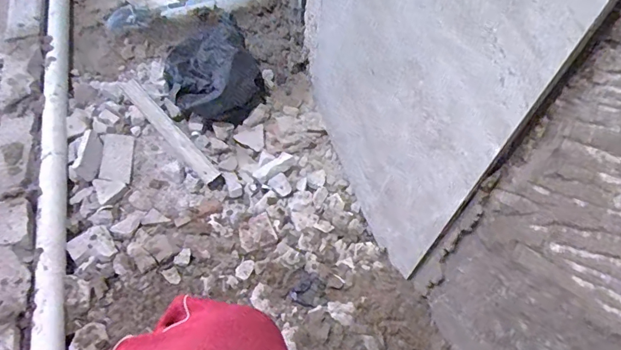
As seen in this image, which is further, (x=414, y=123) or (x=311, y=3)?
(x=311, y=3)

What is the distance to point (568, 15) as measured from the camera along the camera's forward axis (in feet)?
0.995

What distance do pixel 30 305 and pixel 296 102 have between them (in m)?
0.653

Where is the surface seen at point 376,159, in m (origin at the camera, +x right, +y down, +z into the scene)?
(0.108, -0.026, 0.719)

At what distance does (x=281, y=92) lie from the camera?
1.027m

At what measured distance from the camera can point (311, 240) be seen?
31.58 inches

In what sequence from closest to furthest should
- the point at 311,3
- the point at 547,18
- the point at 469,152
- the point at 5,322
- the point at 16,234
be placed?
the point at 547,18 < the point at 469,152 < the point at 5,322 < the point at 16,234 < the point at 311,3

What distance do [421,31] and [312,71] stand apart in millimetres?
529

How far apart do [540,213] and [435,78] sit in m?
0.177

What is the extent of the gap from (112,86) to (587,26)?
38.32 inches

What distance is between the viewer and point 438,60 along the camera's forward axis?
0.474 m

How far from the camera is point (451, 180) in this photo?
19.83 inches

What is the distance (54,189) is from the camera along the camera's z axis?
0.828m

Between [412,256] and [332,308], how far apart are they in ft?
0.472

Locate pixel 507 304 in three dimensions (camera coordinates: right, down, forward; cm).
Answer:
(21.1, 13.9, 48.4)

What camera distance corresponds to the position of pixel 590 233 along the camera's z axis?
0.357m

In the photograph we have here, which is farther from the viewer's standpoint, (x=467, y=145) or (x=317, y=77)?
(x=317, y=77)

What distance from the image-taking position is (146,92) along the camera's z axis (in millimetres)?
997

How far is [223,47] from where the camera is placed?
0.943 metres

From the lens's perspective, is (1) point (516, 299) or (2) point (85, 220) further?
(2) point (85, 220)

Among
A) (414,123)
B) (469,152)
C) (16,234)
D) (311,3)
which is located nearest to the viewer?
(469,152)

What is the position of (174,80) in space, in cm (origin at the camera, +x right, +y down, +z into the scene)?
(-30.0, -20.8, 94.7)

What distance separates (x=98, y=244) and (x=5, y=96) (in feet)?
1.529
